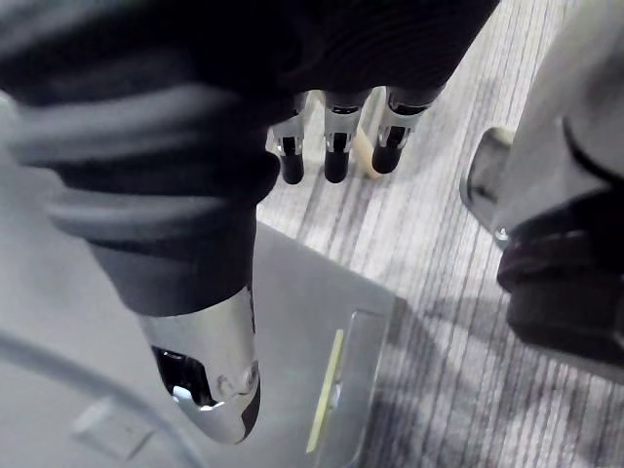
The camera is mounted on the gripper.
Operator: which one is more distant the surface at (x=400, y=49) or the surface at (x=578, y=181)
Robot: the surface at (x=578, y=181)
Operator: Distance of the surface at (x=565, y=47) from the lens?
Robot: 4.0 in
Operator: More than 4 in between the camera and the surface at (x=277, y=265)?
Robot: yes
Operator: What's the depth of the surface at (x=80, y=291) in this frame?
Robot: 3.4 in
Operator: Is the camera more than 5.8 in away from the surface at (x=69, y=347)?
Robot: no
